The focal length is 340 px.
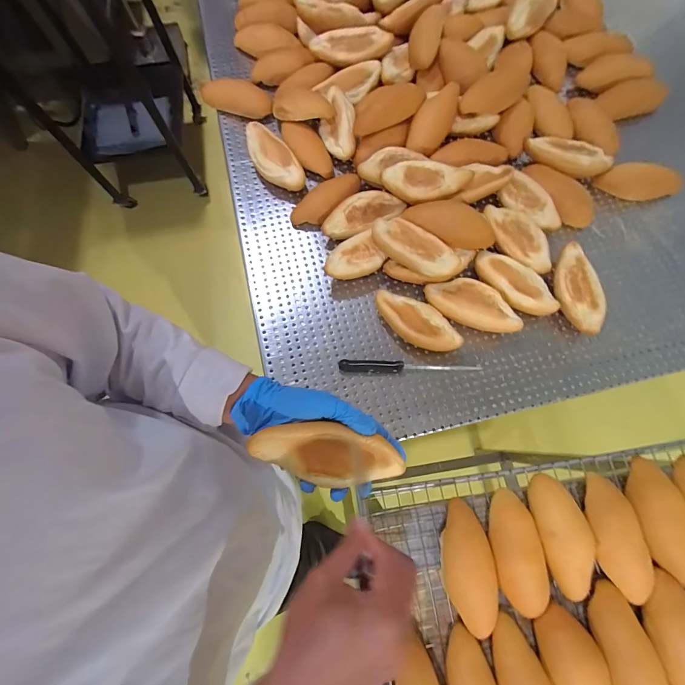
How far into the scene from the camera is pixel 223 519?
0.310 meters

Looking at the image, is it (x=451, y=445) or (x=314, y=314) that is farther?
(x=451, y=445)

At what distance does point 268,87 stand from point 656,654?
1061mm

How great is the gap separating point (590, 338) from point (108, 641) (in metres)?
0.657

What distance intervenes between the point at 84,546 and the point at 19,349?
124 millimetres

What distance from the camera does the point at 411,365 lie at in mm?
529

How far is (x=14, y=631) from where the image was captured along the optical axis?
0.153m

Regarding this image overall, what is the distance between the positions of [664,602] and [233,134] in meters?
0.969

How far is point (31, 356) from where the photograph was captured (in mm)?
213

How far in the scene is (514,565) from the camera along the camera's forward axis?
41.4 centimetres

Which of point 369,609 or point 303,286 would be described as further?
point 303,286

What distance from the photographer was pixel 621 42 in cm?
64.7

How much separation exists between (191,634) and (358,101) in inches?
31.31

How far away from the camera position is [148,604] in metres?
0.220

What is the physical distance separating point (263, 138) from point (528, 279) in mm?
506

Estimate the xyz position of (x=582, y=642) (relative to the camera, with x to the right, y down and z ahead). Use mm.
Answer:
(291, 363, 411)

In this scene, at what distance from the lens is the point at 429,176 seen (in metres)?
0.539

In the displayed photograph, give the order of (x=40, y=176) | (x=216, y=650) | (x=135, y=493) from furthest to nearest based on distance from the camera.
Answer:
(x=40, y=176) → (x=216, y=650) → (x=135, y=493)

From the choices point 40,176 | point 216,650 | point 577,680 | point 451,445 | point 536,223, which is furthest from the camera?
point 40,176

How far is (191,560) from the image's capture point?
26.3 cm

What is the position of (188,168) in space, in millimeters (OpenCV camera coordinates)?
(-624, -705, 1371)

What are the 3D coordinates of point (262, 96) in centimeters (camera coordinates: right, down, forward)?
(-15.6, -47.7, 65.8)

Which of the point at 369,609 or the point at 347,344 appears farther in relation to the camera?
the point at 347,344
